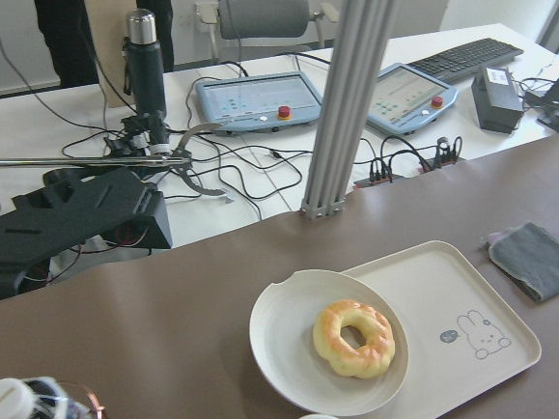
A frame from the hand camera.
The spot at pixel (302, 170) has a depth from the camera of 97.1 centimetres.
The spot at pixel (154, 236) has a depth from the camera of 72.7 centimetres.
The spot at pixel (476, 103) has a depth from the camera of 121.8 centimetres.
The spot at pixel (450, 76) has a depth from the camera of 129.5 centimetres.
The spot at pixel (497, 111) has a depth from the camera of 112.0 centimetres.
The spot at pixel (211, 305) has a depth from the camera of 59.7 centimetres.
